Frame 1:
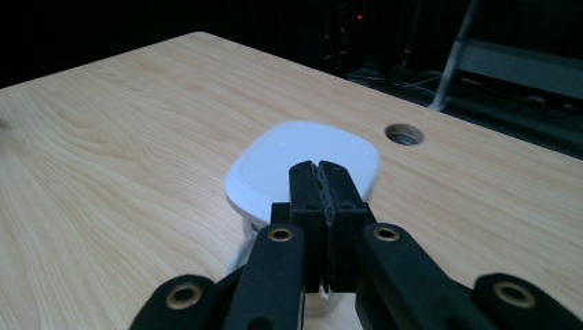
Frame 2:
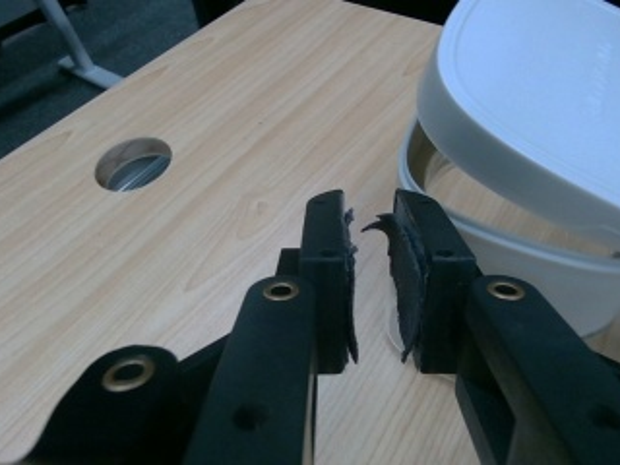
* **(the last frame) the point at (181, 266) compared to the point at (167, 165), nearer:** point at (181, 266)
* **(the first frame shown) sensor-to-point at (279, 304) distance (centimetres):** 5.1
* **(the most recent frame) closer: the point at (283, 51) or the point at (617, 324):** point at (617, 324)
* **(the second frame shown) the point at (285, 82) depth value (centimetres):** 32.4
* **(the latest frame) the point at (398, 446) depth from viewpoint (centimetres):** 16.5
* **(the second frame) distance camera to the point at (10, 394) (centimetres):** 19.7
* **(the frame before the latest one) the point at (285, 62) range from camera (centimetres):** 56.4
